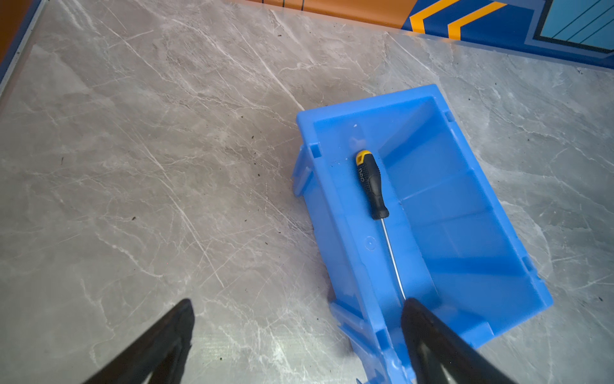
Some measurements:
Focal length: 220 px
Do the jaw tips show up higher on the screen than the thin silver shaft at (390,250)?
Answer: No.
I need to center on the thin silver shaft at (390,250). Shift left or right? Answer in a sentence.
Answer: To line up with the thin silver shaft at (390,250), the gripper must shift right.
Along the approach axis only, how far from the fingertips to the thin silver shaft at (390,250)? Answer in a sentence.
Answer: Looking down the gripper's axis, the fingertips are behind the thin silver shaft at (390,250) by 14.8 centimetres.
